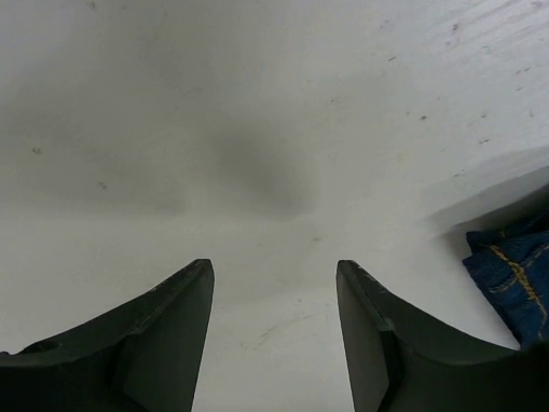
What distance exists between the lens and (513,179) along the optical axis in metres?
0.154

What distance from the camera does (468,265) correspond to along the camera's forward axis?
17.8 cm

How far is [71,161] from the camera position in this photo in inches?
6.04

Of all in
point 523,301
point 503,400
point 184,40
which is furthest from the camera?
point 523,301

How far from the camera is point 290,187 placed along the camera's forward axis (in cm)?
16.0

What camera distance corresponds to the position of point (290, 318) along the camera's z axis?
0.735 ft

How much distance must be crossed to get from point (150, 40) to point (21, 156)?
0.228 feet

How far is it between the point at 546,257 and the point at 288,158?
112 millimetres

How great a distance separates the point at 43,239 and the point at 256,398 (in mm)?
193

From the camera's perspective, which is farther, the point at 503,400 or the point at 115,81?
the point at 115,81

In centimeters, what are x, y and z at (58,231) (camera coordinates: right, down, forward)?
(-9.1, 1.1, 17.9)

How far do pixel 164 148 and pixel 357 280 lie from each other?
81mm

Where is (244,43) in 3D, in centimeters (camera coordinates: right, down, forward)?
(-0.9, -4.6, 12.2)

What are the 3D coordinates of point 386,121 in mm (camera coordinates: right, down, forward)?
(37, -28, 139)

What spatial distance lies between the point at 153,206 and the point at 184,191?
1.6cm

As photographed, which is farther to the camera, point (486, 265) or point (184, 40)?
point (486, 265)

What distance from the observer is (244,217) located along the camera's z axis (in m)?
0.171

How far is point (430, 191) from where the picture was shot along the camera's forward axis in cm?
15.9

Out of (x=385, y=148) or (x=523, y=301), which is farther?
(x=523, y=301)

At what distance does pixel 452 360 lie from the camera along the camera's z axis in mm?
59

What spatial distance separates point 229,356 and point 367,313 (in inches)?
7.19

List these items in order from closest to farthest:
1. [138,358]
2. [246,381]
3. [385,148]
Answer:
[138,358]
[385,148]
[246,381]

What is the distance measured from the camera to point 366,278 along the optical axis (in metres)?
0.119
